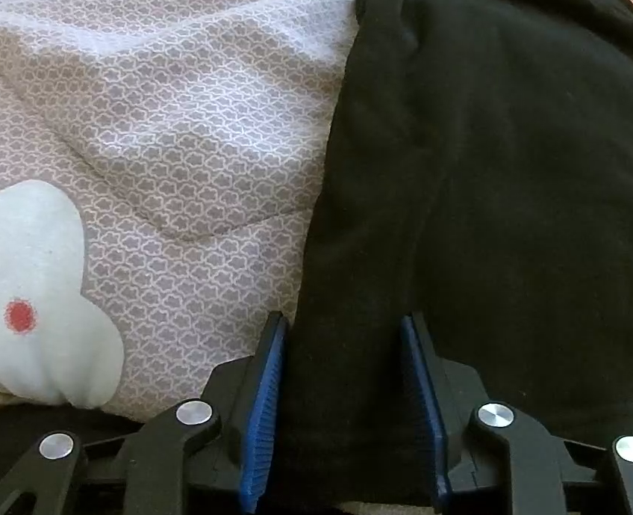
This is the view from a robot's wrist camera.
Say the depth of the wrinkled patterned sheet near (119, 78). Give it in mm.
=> 118
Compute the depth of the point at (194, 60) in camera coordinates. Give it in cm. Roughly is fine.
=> 13
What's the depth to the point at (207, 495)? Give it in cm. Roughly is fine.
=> 7
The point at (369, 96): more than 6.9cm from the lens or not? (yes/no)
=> Yes
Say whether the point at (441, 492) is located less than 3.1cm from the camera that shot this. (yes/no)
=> No
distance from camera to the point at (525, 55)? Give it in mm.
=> 170
